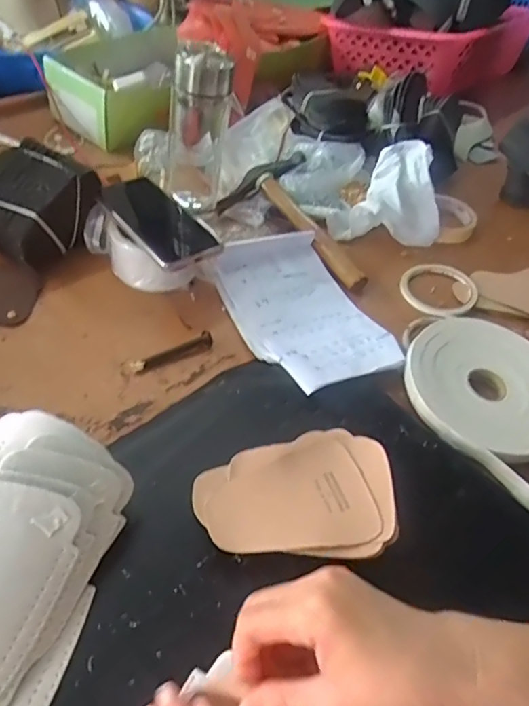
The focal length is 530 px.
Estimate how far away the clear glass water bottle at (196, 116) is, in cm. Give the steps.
Opposite edges: (204, 43), (191, 212)
True size parallel to the image plane ~ 20.6 cm
Size in the image = sqrt((204 - 191)**2 + (212 - 43)**2) = 169 px
Distance = focal length * true size / size in the image = 530 * 20.6 / 169 = 64.6 cm
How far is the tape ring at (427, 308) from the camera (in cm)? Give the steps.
Opposite edges: (400, 290), (478, 291)
True size parallel to the image plane ~ 9.5 cm
Size in the image = sqrt((478 - 400)**2 + (291 - 290)**2) = 78 px
Distance = focal length * true size / size in the image = 530 * 9.5 / 78 = 64.6 cm
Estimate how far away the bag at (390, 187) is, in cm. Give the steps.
Opposite edges: (326, 217), (439, 216)
True size parallel to the image plane ~ 14.9 cm
Size in the image = sqrt((439 - 326)**2 + (217 - 216)**2) = 113 px
Distance = focal length * true size / size in the image = 530 * 14.9 / 113 = 69.9 cm
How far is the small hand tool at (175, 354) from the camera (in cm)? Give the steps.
Opposite edges: (131, 371), (212, 337)
True size parallel to the image plane ~ 8.7 cm
Size in the image = sqrt((212 - 131)**2 + (371 - 337)**2) = 88 px
Distance = focal length * true size / size in the image = 530 * 8.7 / 88 = 52.4 cm
